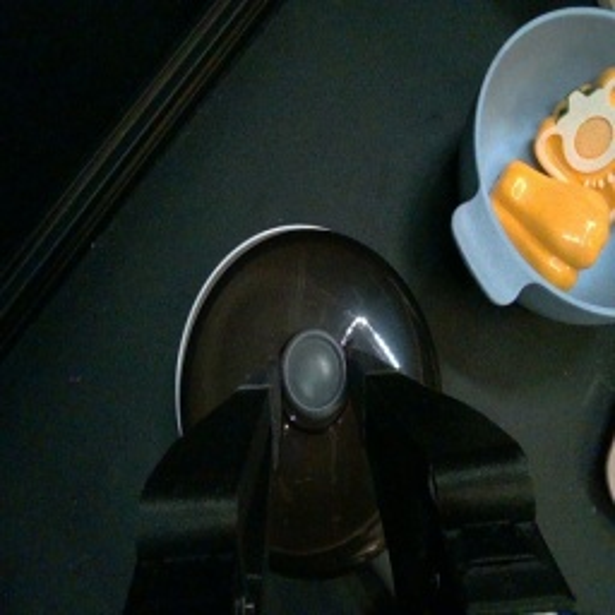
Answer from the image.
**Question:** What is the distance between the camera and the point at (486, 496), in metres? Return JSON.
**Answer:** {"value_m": 0.071}

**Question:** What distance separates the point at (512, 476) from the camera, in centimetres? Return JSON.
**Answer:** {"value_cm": 7.2}

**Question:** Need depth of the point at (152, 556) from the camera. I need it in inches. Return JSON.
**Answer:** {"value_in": 2.7}

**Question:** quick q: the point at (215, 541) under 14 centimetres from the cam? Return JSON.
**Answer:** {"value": true}

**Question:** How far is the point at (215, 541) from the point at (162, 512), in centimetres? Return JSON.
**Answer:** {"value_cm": 1.1}

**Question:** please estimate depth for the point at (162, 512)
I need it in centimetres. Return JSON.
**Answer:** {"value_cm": 7.0}

